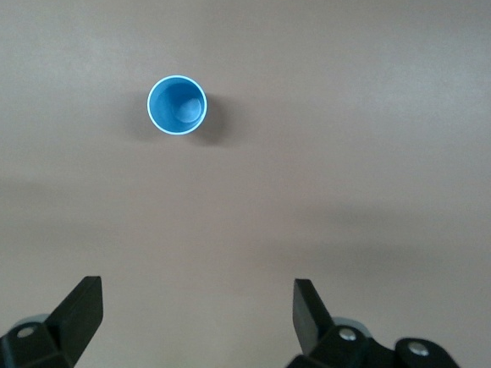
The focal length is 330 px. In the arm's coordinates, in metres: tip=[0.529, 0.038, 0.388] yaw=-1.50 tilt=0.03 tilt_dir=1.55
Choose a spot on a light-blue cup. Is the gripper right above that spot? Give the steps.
Light-blue cup: pixel (178, 101)
Spot straight below the gripper: (221, 175)
Error right in the image ≈ -0.069 m
Error up in the image ≈ 0.124 m
Image right, in the arm's axes = (cos(yaw), sin(yaw)) = (cos(-1.50), sin(-1.50)) = (0.071, -0.997)
Image up, in the arm's axes = (-sin(yaw), cos(yaw)) = (0.997, 0.071)
Move = error right · image right + error up · image up = -0.069 · (0.071, -0.997) + 0.124 · (0.997, 0.071) = (0.119, 0.078) m
Goal = tip + move = (0.529, 0.038) + (0.119, 0.078) = (0.648, 0.116) m
Distance to move = √(0.119² + 0.078²) = 0.142 m
Lined up (within 0.02 m)? 0.142 ≥ 0.02, so no
